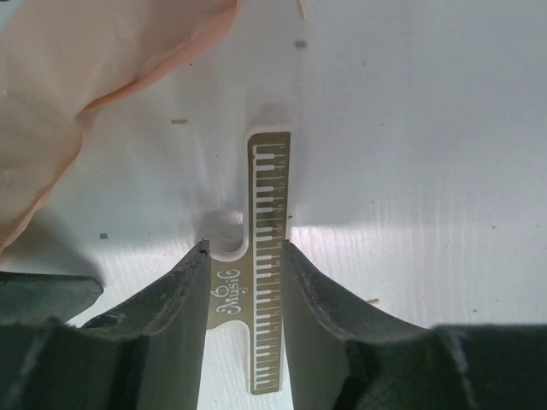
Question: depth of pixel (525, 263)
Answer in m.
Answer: Looks like 0.157 m.

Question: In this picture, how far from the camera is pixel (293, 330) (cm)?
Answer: Pixel (293, 330) sits about 10.7 cm away.

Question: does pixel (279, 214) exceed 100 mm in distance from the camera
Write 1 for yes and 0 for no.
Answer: 1

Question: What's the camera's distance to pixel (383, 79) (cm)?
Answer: The camera is 13.4 cm from pixel (383, 79).

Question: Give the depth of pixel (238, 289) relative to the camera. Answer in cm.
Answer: It's roughly 17.3 cm from the lens.

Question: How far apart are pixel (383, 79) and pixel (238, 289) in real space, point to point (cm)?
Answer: It's about 10.9 cm.

